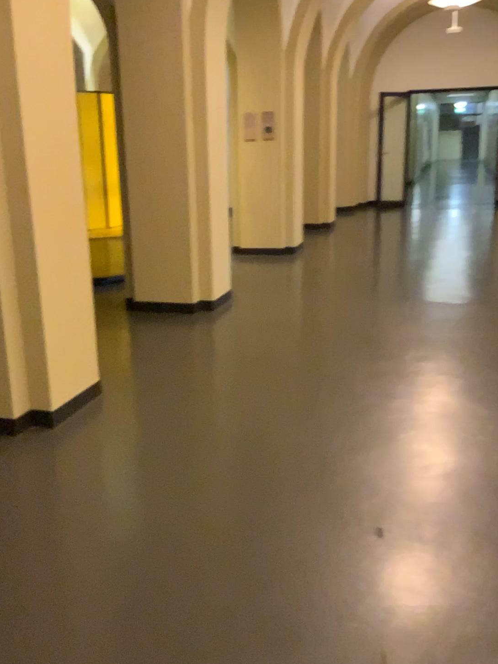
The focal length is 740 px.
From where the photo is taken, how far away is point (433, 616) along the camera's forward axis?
7.29 feet

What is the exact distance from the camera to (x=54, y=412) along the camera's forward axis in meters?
3.86

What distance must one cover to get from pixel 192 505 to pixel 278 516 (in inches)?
13.6

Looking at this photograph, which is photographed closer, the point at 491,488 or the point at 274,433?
the point at 491,488

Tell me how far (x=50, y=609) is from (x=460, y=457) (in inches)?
75.8

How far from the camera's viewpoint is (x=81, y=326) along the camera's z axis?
13.5 feet

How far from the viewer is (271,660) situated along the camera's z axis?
203 centimetres

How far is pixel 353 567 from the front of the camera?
2.48m

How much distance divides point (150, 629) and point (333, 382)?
240 centimetres

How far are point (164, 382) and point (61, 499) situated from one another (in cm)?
151

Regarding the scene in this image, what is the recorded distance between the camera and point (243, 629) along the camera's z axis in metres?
2.16

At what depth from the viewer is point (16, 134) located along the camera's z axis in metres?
3.43

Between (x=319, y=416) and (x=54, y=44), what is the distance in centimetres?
224

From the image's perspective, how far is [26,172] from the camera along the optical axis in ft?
11.4

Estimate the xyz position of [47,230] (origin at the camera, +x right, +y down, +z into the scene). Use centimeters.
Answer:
(-101, -51, 366)

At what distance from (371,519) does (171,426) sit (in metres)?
1.29

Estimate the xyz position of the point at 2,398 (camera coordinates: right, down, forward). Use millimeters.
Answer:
(-1229, 336, 3635)

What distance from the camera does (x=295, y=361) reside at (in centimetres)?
474

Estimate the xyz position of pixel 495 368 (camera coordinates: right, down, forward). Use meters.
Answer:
(1.47, 0.22, 4.49)
